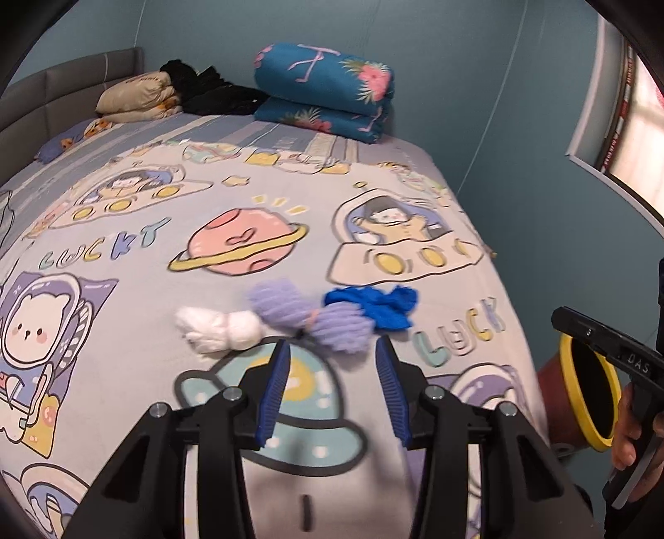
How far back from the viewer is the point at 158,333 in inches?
8.25

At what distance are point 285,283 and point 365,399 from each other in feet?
0.501

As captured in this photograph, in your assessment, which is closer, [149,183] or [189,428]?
[189,428]

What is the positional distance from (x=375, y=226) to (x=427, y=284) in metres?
0.140

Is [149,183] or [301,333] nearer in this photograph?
[301,333]

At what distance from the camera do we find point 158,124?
0.935m

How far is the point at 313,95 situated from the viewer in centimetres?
87.5

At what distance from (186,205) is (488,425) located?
1.547ft

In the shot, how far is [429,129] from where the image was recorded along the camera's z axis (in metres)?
1.287

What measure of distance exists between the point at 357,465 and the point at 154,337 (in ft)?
0.725

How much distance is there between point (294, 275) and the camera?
1.021ft

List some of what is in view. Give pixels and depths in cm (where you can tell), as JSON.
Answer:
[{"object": "beige pillow", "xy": [137, 97]}, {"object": "folded blue flowered quilt", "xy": [327, 89], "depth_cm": 83.8}, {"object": "crumpled blue glove", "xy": [373, 309], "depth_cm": 26.5}, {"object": "blue wall", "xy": [518, 145], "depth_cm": 87.8}, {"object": "cartoon bedspread", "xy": [124, 331], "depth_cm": 19.5}, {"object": "white crumpled wad", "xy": [218, 329], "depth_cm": 20.7}]

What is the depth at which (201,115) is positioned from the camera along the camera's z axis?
3.596 ft

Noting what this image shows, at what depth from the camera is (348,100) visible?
0.866 m

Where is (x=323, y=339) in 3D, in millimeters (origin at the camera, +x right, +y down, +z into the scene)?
(-8, 52, 224)

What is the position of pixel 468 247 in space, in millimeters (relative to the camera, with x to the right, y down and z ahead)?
(281, -71, 468)

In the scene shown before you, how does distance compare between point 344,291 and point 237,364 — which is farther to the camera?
point 344,291

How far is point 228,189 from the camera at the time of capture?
433 mm
